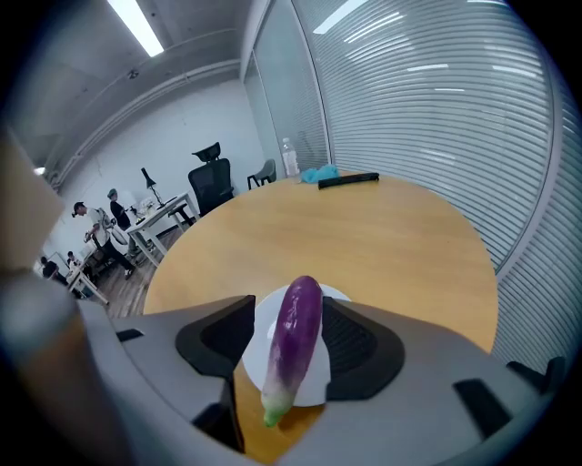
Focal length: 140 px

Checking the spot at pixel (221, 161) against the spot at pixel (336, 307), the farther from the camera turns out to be the spot at pixel (221, 161).
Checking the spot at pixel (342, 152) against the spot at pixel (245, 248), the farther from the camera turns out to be the spot at pixel (342, 152).
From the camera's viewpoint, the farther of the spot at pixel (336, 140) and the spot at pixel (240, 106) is the spot at pixel (240, 106).
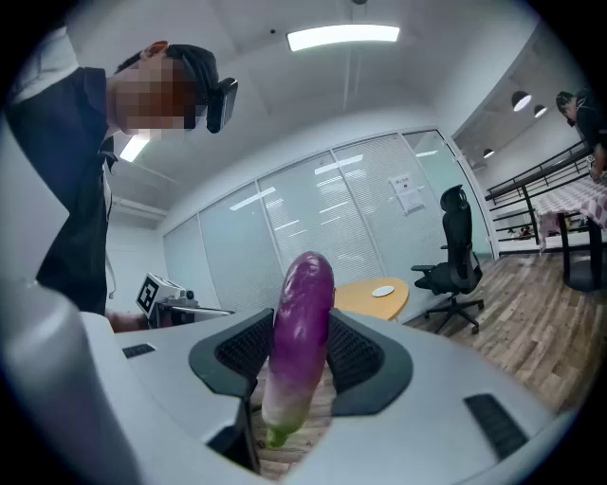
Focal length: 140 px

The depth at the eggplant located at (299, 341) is 9.2 centimeters.
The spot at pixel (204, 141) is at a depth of 206.2 centimeters.
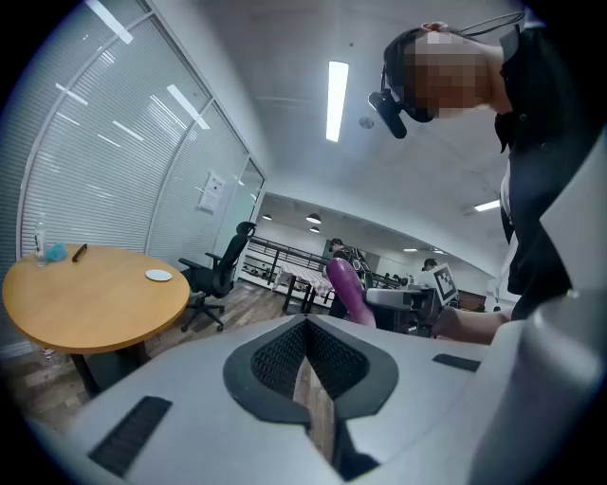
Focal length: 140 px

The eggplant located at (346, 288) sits 23.1 centimeters from the camera.
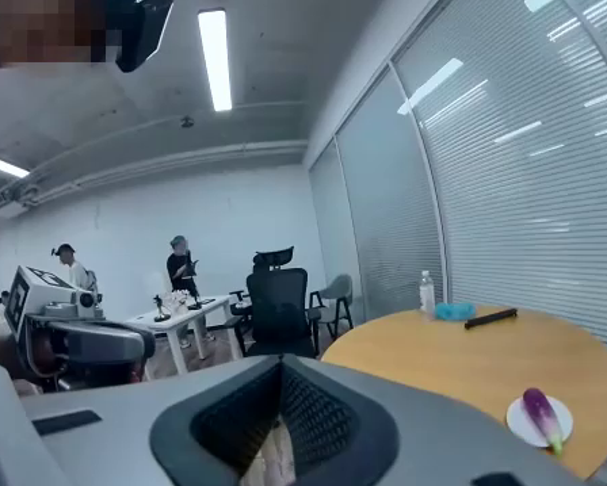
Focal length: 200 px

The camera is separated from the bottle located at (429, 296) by 84.2 centimeters.
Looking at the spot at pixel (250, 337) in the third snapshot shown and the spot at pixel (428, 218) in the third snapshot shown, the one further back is the spot at pixel (428, 218) in the third snapshot shown.
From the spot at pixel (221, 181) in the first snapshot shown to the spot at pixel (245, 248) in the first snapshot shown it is 134.3 centimeters.
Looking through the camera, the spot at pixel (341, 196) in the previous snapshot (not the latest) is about 294.0 centimeters away.
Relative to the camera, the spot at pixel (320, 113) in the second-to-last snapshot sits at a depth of 167.5 centimeters.
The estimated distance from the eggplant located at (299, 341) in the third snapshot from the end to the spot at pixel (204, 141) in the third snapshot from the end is 334.7 centimeters.
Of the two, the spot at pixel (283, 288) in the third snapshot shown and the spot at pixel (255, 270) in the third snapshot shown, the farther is the spot at pixel (255, 270) in the third snapshot shown.
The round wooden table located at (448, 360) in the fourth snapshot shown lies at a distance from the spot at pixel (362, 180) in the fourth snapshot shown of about 170.3 centimeters.
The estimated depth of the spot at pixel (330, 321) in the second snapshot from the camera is 9.6 centimeters.
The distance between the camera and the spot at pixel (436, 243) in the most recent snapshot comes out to 120.1 centimeters.
